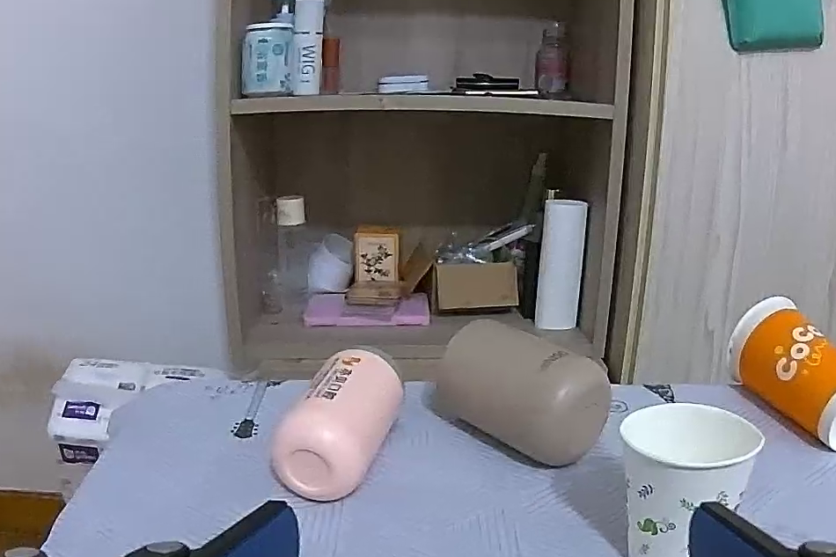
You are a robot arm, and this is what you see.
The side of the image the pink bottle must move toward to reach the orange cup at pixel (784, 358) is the right.
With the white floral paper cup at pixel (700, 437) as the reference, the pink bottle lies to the left in the picture.
